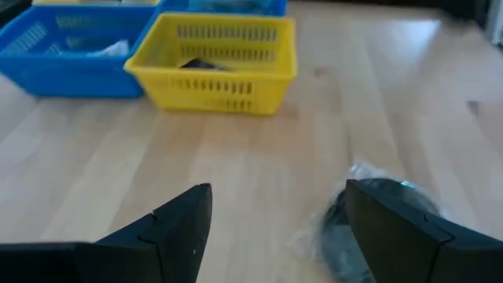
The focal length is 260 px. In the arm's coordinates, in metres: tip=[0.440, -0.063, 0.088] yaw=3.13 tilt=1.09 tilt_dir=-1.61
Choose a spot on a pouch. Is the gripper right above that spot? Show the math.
Pouch: at (339, 244)
Going straight down, the gripper lands at: (262, 260)
Offset right in the image ≈ 0.055 m
Offset up in the image ≈ 0.010 m
Image right, in the arm's axes = (cos(yaw), sin(yaw)) = (cos(3.13), sin(3.13)) = (-1.000, 0.012)
Image up, in the arm's axes = (-sin(yaw), cos(yaw)) = (-0.012, -1.000)
Move = offset right × image right + offset up × image up = 0.055 × (-1.000, 0.012) + 0.010 × (-0.012, -1.000) = (-0.055, -0.009) m
New position = tip + move = (0.440, -0.063) + (-0.055, -0.009) = (0.385, -0.072) m
Distance to move = √((-0.055)² + (-0.009)²) = 0.056 m
Lined up (within 0.02 m)? 0.056 ≥ 0.02, so no
